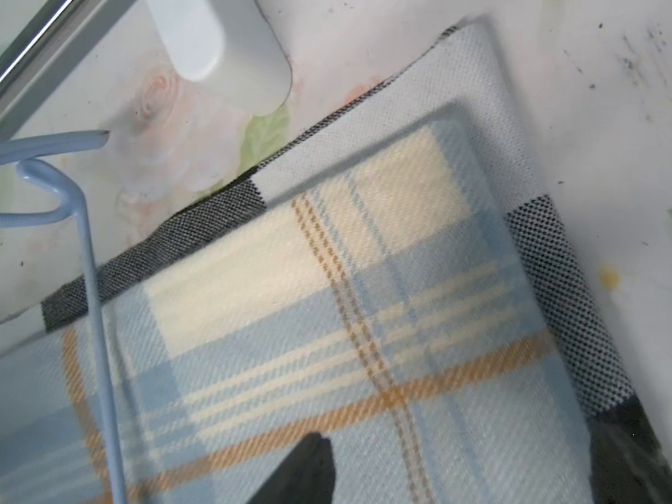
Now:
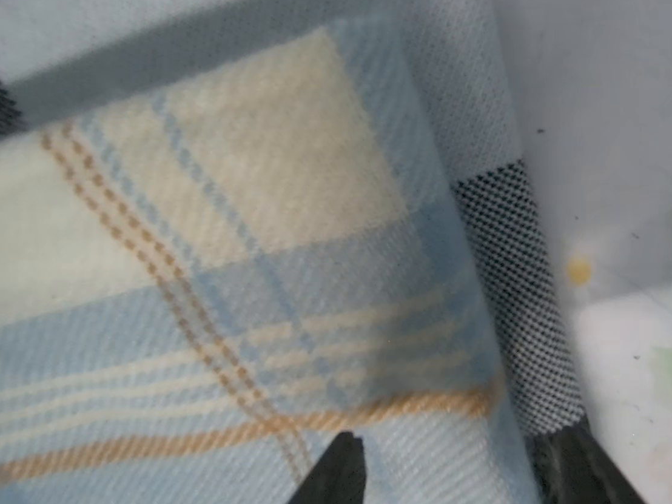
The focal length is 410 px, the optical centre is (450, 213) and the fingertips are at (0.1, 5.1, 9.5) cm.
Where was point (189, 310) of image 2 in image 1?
[346, 300]
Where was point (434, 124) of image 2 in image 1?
[488, 176]
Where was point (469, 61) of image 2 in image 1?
[505, 142]
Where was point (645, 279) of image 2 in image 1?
[664, 278]
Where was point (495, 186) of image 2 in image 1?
[531, 212]
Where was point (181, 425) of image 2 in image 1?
[329, 400]
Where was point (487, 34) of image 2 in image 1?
[515, 127]
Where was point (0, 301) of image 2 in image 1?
[246, 310]
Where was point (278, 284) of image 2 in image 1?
[397, 274]
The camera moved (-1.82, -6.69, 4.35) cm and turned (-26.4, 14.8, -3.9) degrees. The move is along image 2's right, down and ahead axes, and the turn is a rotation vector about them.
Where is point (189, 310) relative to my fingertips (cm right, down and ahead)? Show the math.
In image 1: (346, 300)
Lens distortion: small
Corrected for the turn = (346, 300) rotated by (26.4, -14.8, 3.9) degrees = (218, 93)
Shift in y = 93 − 310 = -217 px
Pixels from centre = 93 − 213 = -120 px
Depth = (focal length × move down − pixels from centre × move ahead) ÷ shift = (410 × (-6.69) − (-120) × 4.35) ÷ (-217) = (-2742.9 − (-522)) ÷ (-217) = -2220.9 ÷ (-217) = 10.2 cm
Right of the camera ≈ -6.5 cm
Down from the camera ≈ 2.2 cm
From the fingertips = (right, down, depth) − fingertips = (-6.5, 2.2, 10.2) − (0.1, 5.1, 9.5) = (-6.6, -2.9, 0.7) cm
Between the fingers? no
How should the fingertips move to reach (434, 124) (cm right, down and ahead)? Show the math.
In image 1: (488, 176)
Lens distortion: small
Corrected for the turn = (488, 176) rotated by (26.4, -14.8, 3.9) degrees = (387, -42)
Shift in y = -42 − 124 = -166 px
Pixels from centre = -42 − 213 = -255 px
Depth = (focal length × move down − pixels from centre × move ahead) ÷ shift = (410 × (-6.69) − (-255) × 4.35) ÷ (-166) = (-2742.9 − (-1109.25)) ÷ (-166) = -1633.65 ÷ (-166) = 9.8 cm
Right of the camera = (x − centre x) × depth ÷ focal length = (434 − 450) × 9.8 ÷ 410 = -0.4 cm
Down from the camera = (y − centre y) × depth ÷ focal length = (124 − 213) × 9.8 ÷ 410 = -2.1 cm
From the fingertips = (right, down, depth) − fingertips = (-0.4, -2.1, 9.8) − (0.1, 5.1, 9.5) = (-0.5, -7.2, 0.3) cm
Between the fingers? no
